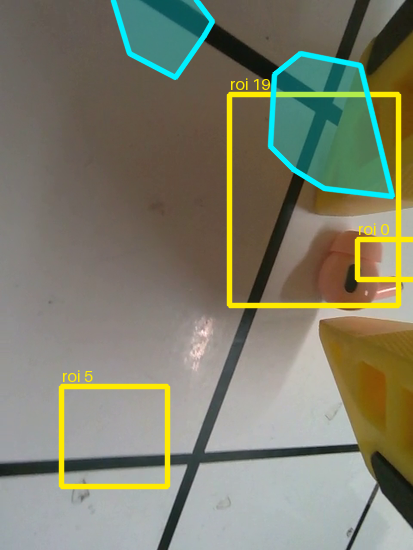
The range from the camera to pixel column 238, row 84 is 7.1 centimeters.
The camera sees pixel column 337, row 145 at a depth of 7.5 centimeters.
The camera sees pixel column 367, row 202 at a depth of 7.8 centimeters.
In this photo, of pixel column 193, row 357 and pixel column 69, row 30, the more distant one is pixel column 193, row 357.
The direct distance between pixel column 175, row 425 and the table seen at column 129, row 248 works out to 5.0 centimeters.
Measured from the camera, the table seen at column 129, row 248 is 7.1 centimeters away.
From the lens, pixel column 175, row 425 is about 9.0 centimeters away.
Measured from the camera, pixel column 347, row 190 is 7.1 centimeters away.
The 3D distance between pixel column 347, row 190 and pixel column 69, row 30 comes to 5.9 centimeters.
